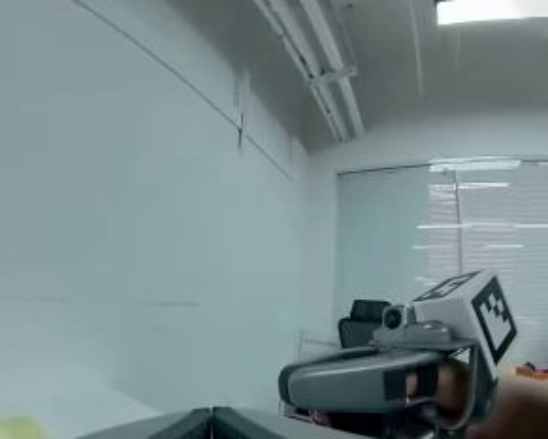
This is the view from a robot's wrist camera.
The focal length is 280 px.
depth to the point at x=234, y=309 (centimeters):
160
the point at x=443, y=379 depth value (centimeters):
17
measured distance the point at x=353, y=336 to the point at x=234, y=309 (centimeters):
112
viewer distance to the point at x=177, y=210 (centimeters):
124
